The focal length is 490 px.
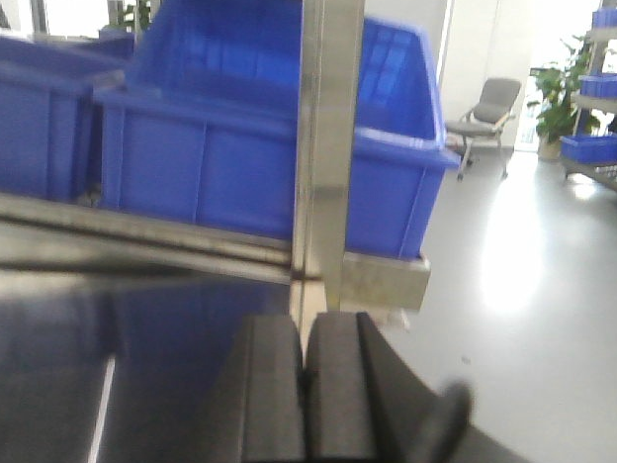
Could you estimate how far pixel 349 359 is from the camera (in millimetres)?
102

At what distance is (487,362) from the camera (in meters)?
1.821

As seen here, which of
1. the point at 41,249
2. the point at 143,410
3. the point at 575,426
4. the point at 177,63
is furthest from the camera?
the point at 575,426

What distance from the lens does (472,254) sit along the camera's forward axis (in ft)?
9.052

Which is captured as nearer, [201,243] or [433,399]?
[433,399]

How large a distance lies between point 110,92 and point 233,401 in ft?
1.890

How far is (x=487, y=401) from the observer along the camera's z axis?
5.333 ft

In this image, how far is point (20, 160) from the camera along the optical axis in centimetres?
63.3

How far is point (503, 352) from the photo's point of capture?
74.25 inches

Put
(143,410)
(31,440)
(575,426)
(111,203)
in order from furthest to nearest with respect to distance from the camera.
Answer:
(575,426)
(111,203)
(143,410)
(31,440)

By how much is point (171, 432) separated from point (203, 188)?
13.27 inches

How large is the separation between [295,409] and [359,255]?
565 millimetres

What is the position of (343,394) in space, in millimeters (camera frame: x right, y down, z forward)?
(6, 30, 93)

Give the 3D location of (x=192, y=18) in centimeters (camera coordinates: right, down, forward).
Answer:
(-19.6, -35.9, 81.6)

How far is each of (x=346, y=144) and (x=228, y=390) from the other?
47.3 centimetres

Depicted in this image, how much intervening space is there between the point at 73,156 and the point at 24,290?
0.619 feet

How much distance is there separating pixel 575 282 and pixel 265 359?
2736 mm

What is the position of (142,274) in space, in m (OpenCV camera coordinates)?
(-0.201, 0.052, 0.596)

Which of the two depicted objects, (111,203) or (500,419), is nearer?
(111,203)

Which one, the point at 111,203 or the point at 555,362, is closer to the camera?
the point at 111,203

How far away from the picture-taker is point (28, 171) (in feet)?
2.095

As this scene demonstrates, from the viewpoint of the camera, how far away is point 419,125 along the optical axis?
28.49 inches

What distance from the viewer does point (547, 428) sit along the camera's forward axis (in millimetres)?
1523
